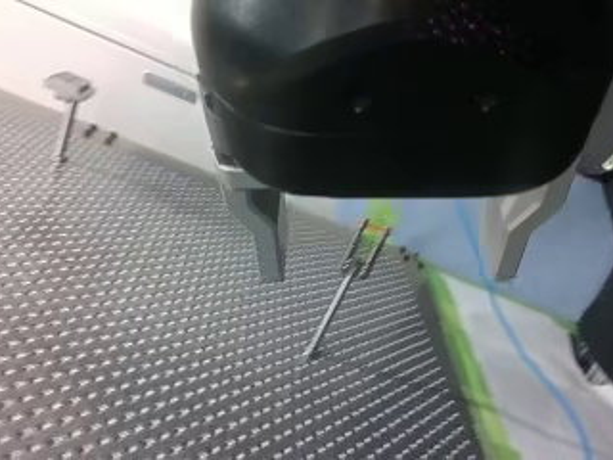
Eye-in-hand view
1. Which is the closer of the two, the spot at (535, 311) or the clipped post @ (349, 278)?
The clipped post @ (349, 278)
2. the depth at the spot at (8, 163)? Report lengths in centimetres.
About 70.9 centimetres
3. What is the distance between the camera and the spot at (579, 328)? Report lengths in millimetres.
About 1054 millimetres
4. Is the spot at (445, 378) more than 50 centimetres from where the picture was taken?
Yes
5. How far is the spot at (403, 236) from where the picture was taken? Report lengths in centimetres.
About 120.8 centimetres
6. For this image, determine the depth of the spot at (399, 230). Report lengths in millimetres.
About 1218 millimetres
